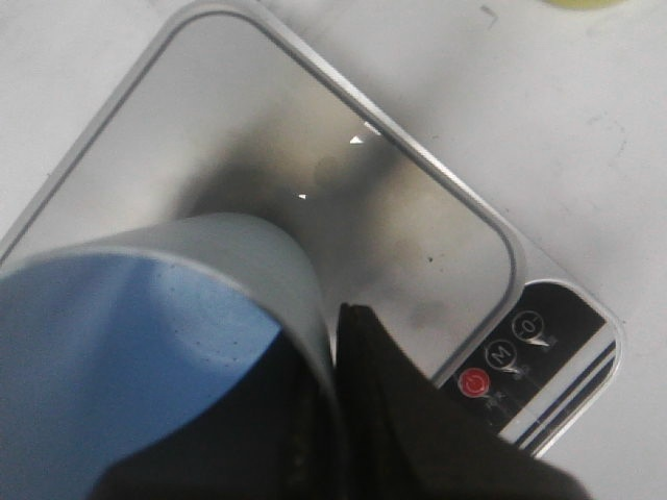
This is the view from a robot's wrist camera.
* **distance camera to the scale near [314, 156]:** 166 mm
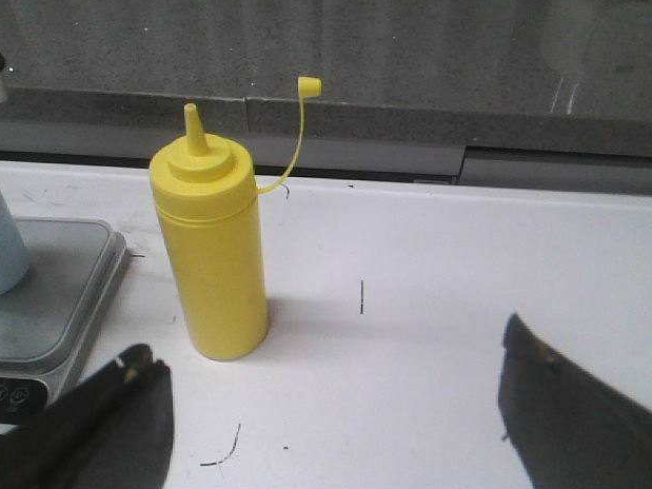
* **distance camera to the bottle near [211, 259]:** 318 mm
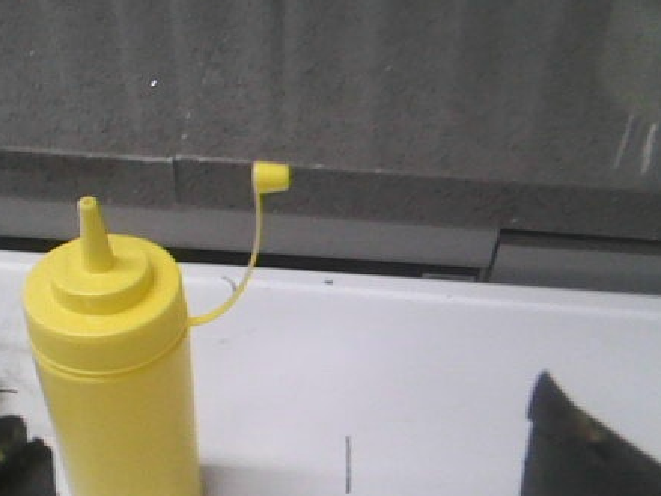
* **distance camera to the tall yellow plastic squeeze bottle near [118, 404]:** 277 mm
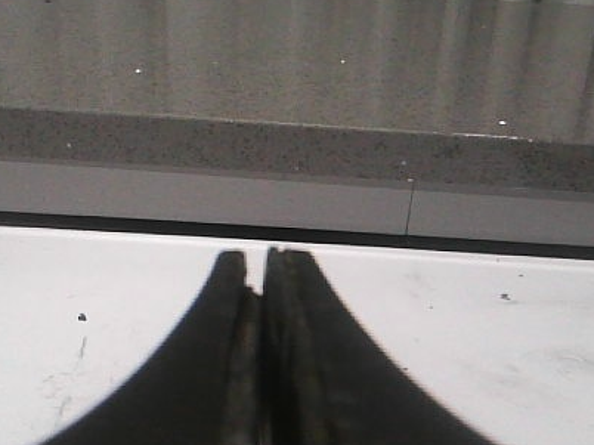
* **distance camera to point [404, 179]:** 540 mm
